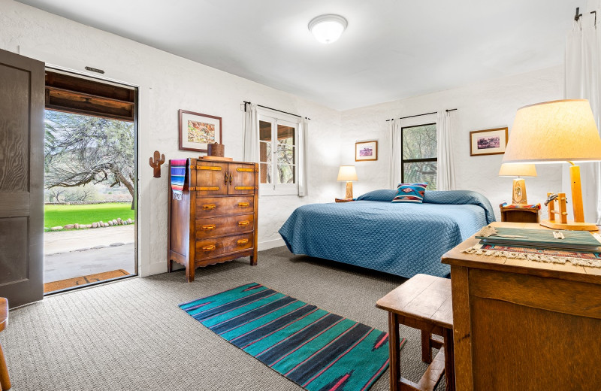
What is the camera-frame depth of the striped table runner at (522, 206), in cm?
270.7
